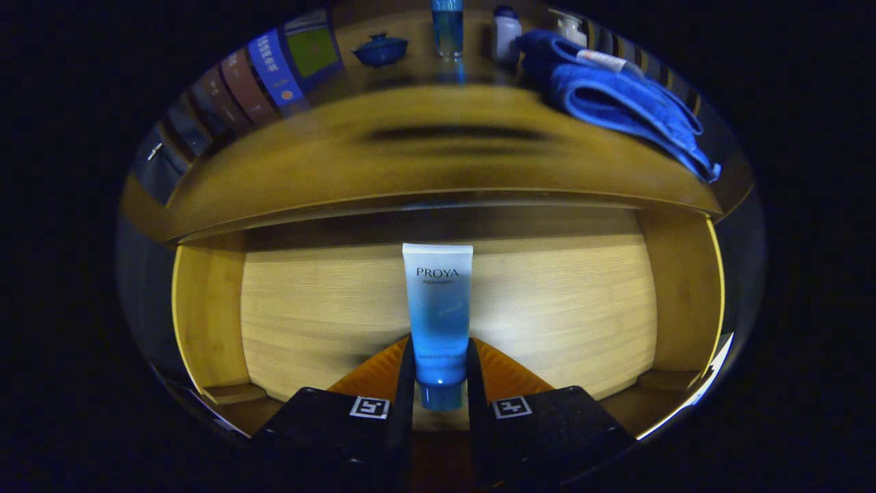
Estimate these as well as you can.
- Is the breadth of the white-to-blue squeeze tube near 438,308 smaller than 0.81 in? Write 1 for yes and 0 for no.
- 0
- How far apart are the countertop near 410,165 and the wooden drawer near 308,315 in real space, point to point? A rough figure will do.
- 7 in.
